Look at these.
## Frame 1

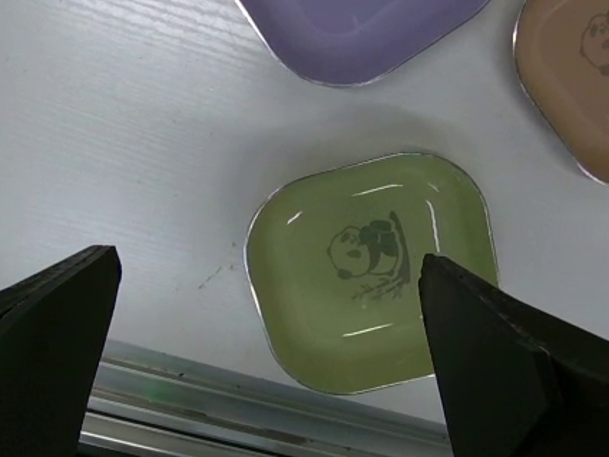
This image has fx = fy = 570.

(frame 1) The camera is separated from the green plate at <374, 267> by 36.7 centimeters.
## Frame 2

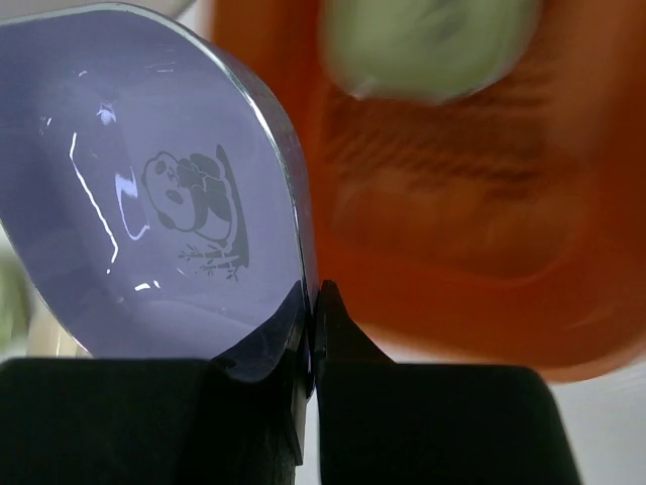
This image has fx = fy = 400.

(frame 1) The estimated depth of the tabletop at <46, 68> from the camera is 32.3 centimeters.
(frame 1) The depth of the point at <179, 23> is 31.8 centimeters.
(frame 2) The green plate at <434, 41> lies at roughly 30.7 centimeters from the camera.
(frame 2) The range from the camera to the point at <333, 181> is 37.4 centimeters.
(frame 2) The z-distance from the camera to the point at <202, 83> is 14.7 centimeters.
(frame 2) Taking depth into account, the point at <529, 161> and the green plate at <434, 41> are 11.9 centimeters apart.
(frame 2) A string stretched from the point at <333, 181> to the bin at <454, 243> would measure 12.4 centimeters.
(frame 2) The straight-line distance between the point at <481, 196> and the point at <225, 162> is 23.6 centimeters.
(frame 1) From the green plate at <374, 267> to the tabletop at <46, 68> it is 23.5 centimeters.
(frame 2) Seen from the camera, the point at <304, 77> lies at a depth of 35.4 centimeters.
